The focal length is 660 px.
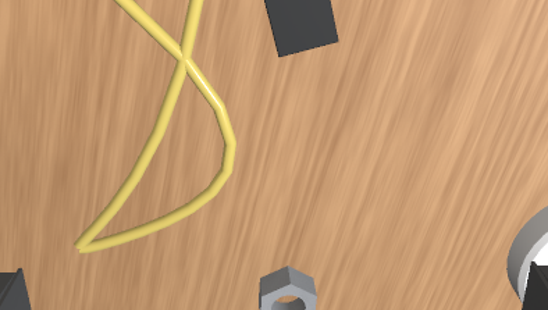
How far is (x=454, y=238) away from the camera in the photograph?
1.277ft

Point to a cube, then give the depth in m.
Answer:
(299, 11), 0.287 m

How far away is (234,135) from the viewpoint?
0.34 m

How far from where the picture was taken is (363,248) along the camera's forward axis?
38.7 centimetres

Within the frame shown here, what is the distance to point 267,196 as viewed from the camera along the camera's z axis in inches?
14.36

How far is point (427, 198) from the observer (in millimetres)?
374

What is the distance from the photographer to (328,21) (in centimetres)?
29.0

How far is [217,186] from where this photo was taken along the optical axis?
0.35 meters
